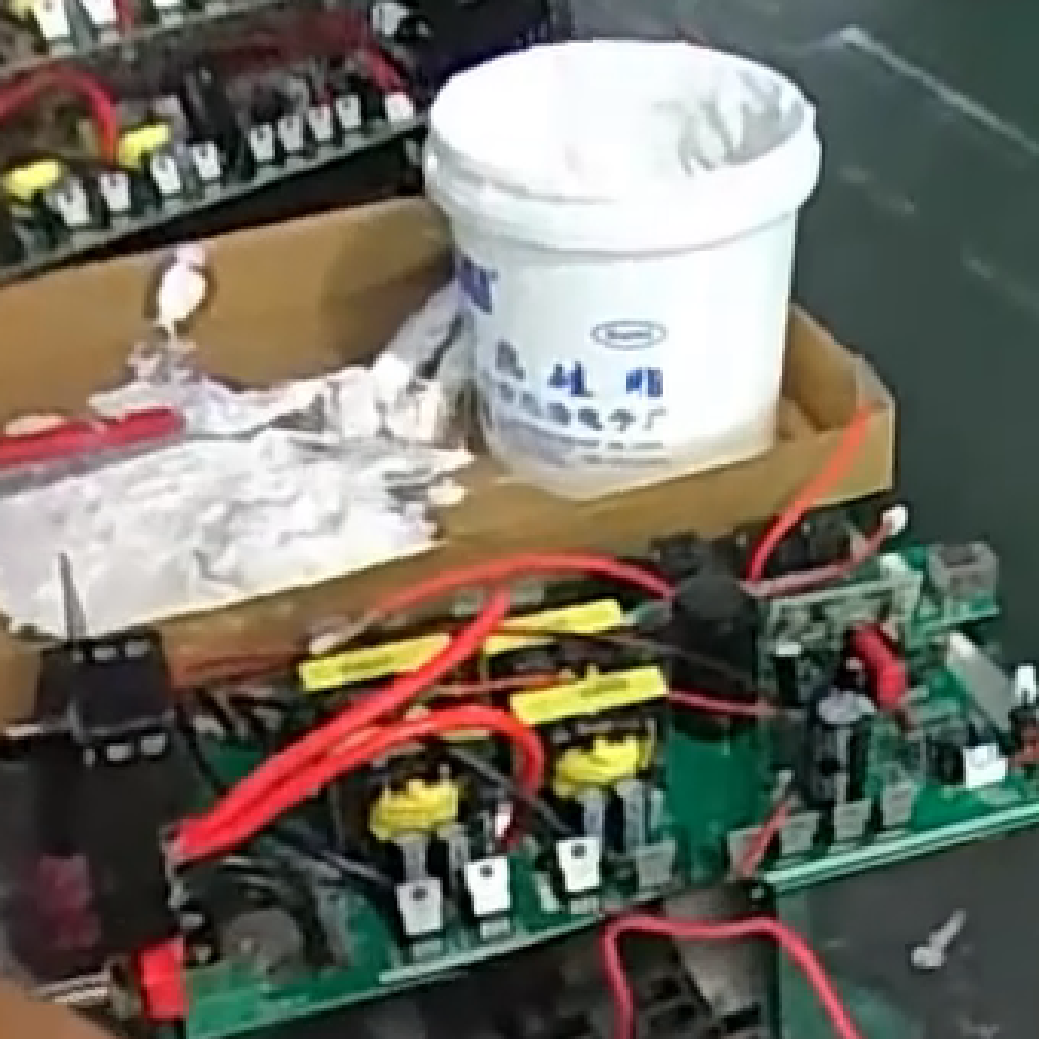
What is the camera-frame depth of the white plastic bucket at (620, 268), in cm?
63.2
